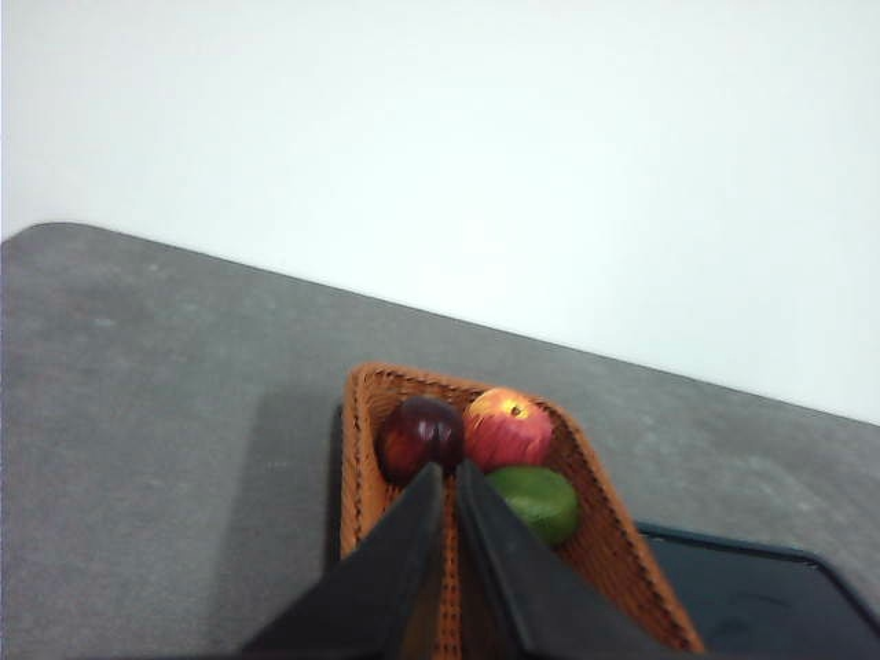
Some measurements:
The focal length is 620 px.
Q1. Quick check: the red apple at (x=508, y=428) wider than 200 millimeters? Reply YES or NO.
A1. NO

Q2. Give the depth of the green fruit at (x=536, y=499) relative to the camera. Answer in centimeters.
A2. 41.1 centimeters

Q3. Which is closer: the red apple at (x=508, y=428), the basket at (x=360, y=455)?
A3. the basket

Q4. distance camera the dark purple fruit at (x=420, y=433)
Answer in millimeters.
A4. 432 millimeters

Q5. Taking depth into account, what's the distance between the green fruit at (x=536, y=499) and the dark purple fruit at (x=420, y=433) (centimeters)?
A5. 9.0 centimeters

